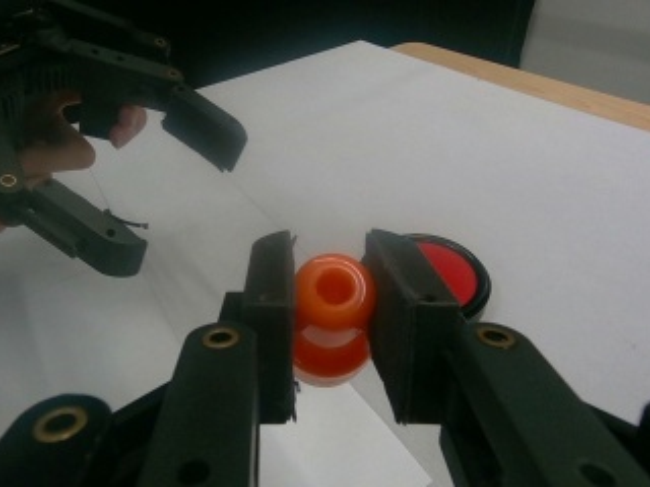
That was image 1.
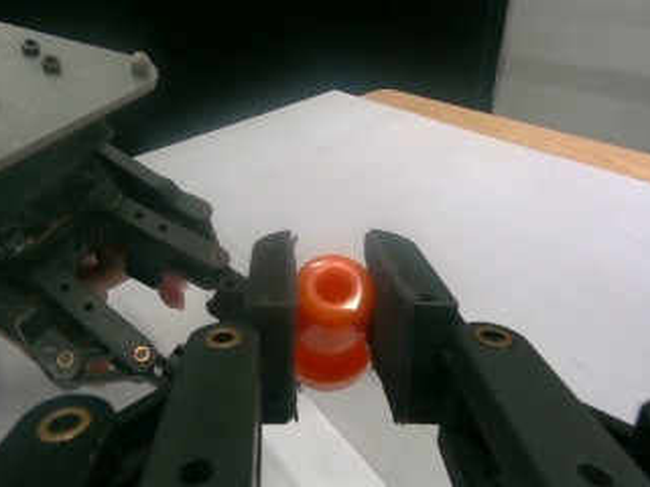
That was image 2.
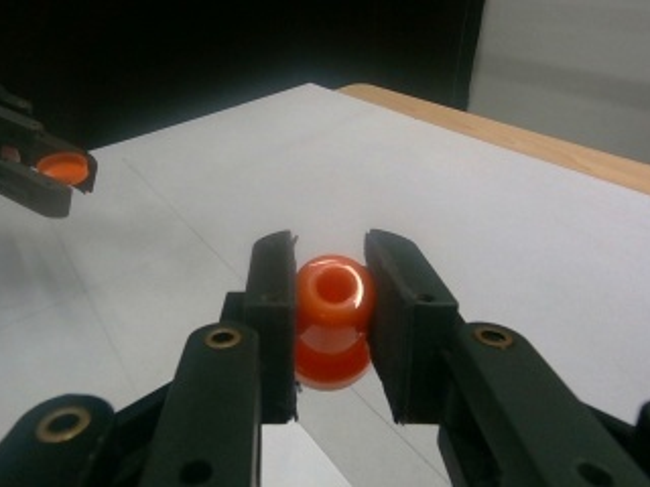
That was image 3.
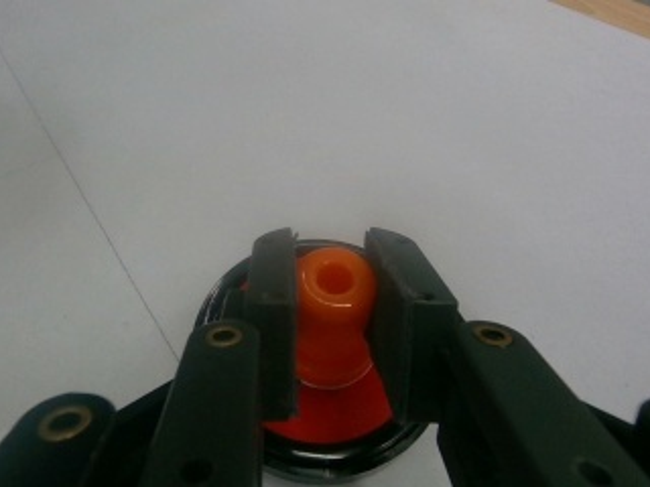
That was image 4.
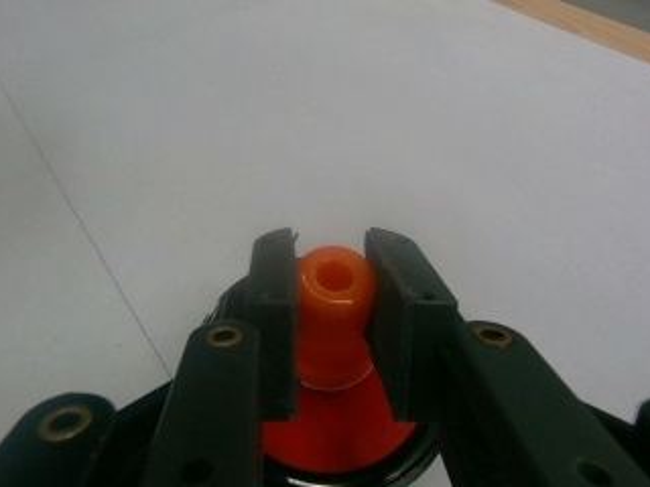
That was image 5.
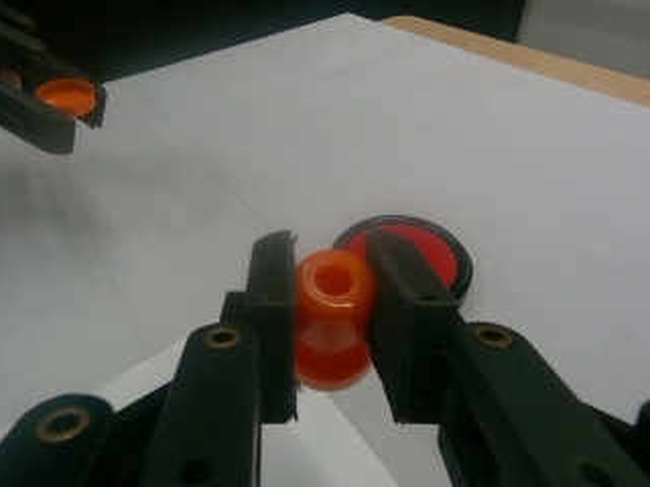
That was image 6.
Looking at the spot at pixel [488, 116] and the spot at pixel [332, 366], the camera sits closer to the spot at pixel [332, 366].
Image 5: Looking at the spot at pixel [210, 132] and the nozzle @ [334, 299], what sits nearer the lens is the nozzle @ [334, 299].
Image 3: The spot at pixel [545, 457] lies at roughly 5 cm from the camera.
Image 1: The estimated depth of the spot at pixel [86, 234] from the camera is 14 cm.
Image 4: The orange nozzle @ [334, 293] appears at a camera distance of 10 cm.
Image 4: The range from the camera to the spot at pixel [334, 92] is 21 cm.
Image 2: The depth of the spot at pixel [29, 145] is 10 cm.
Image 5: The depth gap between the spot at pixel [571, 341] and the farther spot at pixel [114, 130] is 5 cm.
